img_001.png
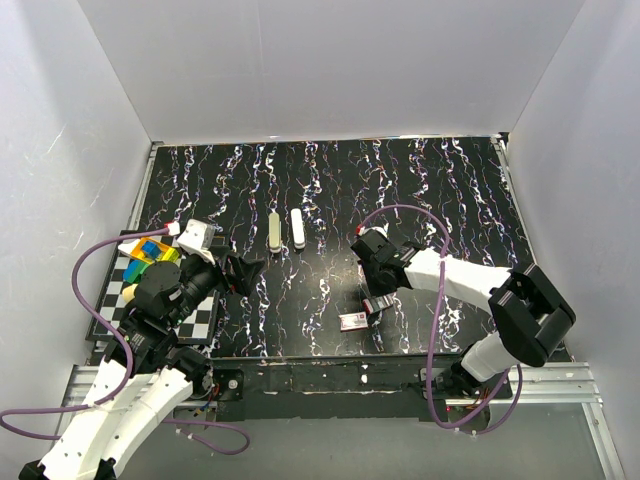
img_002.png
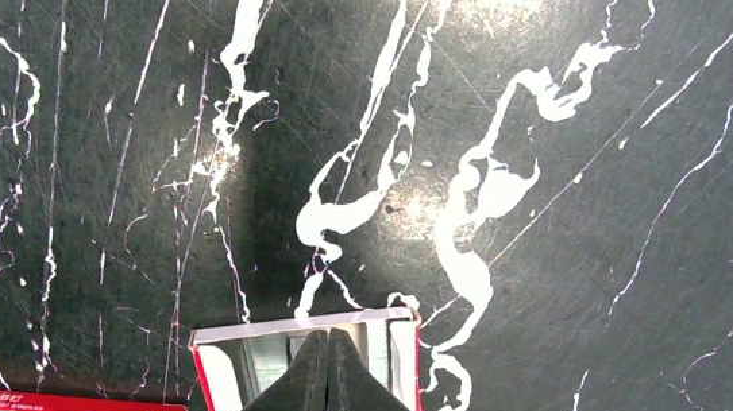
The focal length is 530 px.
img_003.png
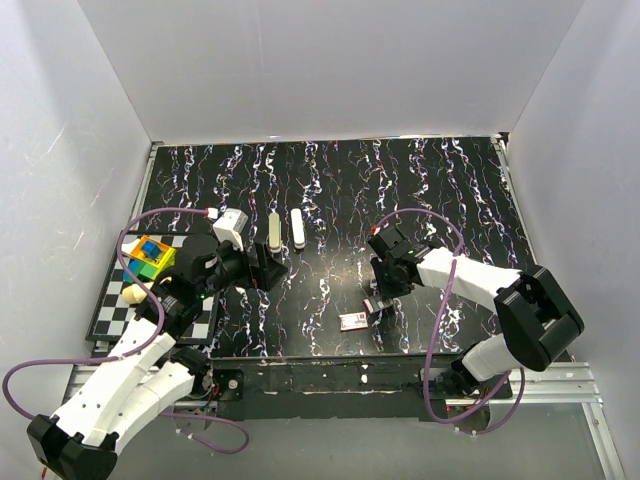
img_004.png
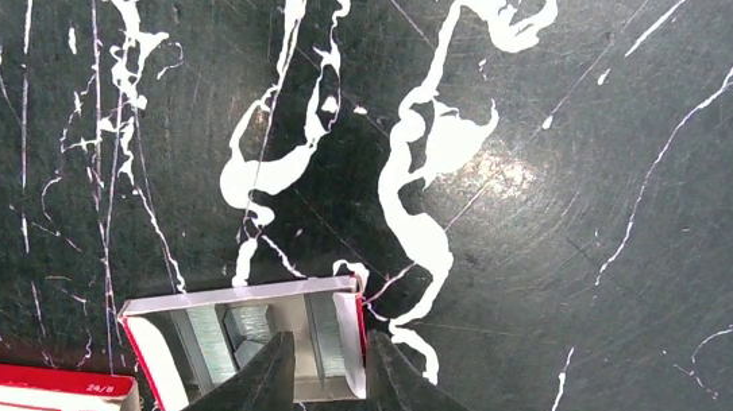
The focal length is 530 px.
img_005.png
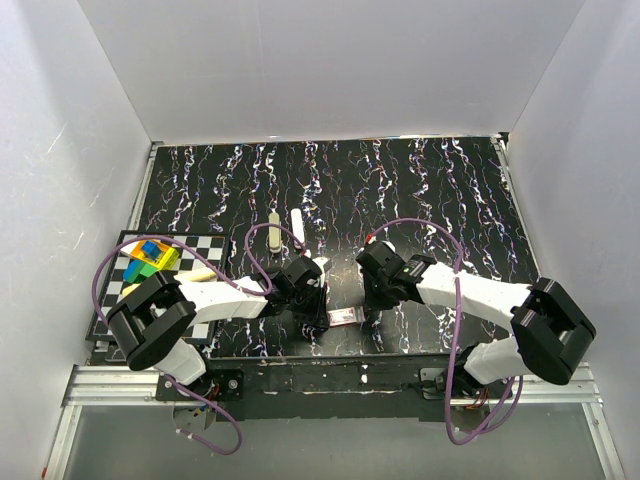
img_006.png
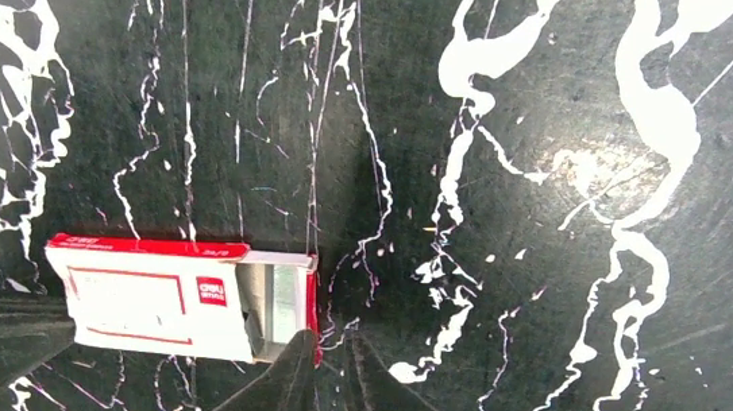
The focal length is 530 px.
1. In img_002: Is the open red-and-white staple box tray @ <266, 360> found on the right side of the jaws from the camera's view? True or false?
false
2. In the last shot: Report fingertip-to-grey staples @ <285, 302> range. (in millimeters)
The grey staples @ <285, 302> are 25 millimeters away.
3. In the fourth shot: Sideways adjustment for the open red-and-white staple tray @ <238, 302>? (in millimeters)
Something like 26 millimeters to the left.
